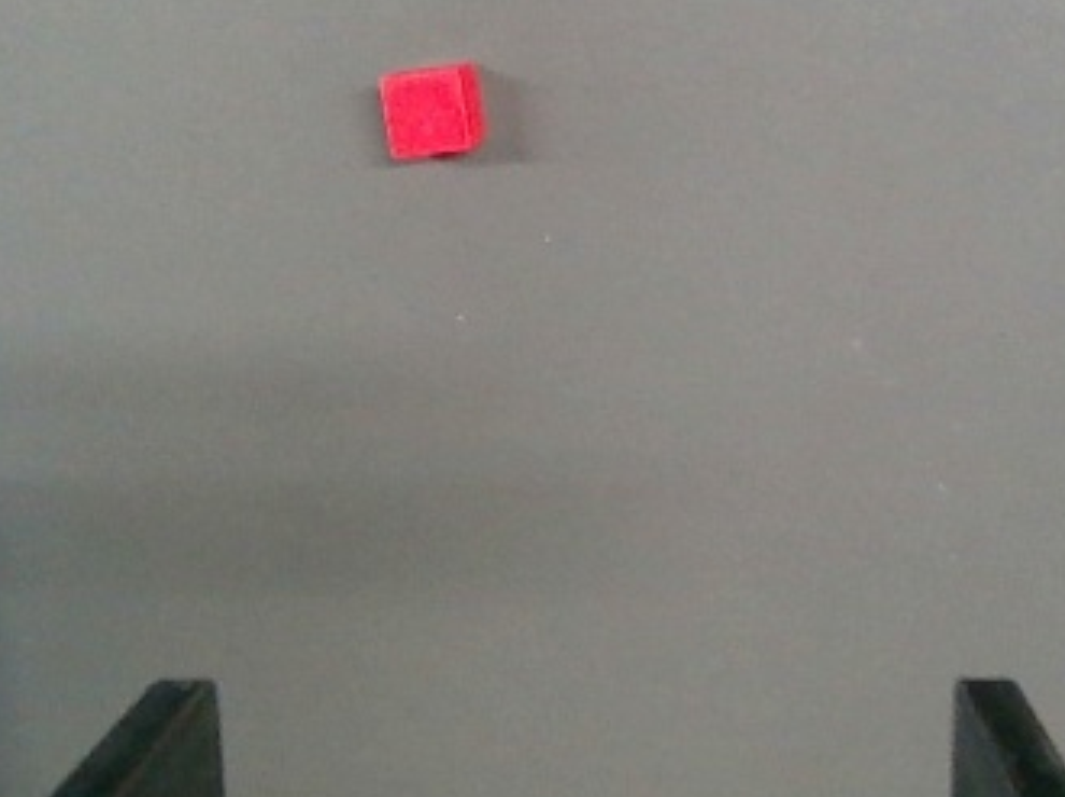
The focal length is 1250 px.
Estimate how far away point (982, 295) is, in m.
0.597
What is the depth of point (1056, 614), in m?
0.632
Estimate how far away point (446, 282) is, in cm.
59.3
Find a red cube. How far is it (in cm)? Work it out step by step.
Location: (430, 104)
Edges: (386, 118), (479, 105)
Size in pixels = sqrt((479 - 386)^2 + (118 - 105)^2) = 94 px
Physical size ≈ 4.2 cm
Depth = focal length * physical size / size in pixels = 1250 * 4.2 / 94 = 55.9 cm
